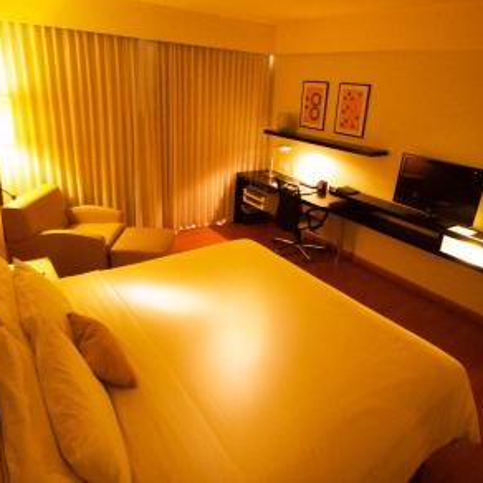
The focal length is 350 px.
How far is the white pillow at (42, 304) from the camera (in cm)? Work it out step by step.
Endpoints: (18, 261), (29, 335)
Real size ≈ 32.7 cm
Apparent size = √((29 - 18)² + (335 - 261)²) = 75 px
Depth = focal length × real size / apparent size = 350 × 32.7 / 75 = 152.6 cm
